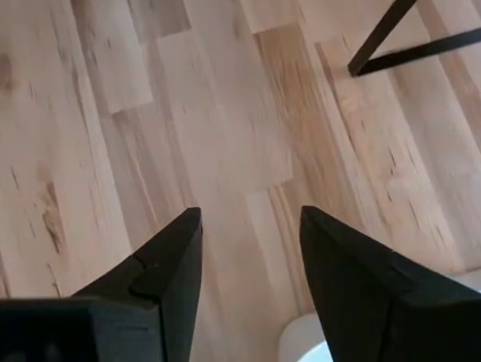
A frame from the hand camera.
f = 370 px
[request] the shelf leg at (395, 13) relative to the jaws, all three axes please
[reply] 8.6 centimeters to the right, 6.1 centimeters up, 12.4 centimeters forward
